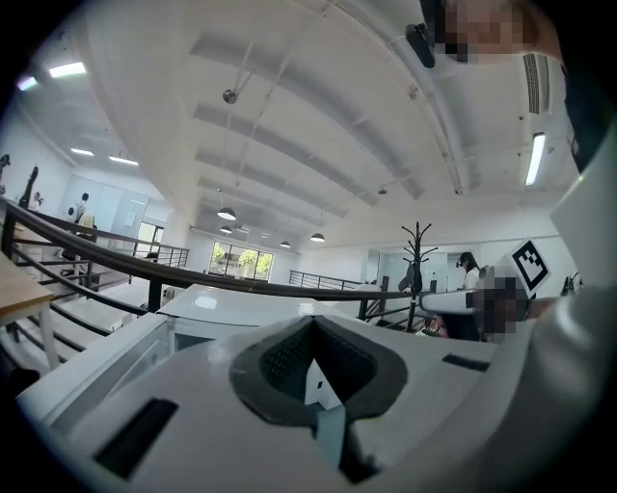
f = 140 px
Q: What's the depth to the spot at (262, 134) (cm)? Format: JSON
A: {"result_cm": 264.7}
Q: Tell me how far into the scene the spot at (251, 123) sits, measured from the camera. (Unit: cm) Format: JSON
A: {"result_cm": 238.4}
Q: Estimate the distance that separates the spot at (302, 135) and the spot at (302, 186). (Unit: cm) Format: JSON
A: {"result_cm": 186.0}
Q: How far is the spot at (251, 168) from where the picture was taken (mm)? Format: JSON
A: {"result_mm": 3785}
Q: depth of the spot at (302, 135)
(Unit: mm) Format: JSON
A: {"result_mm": 2661}
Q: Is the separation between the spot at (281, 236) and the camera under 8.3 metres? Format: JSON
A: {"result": true}
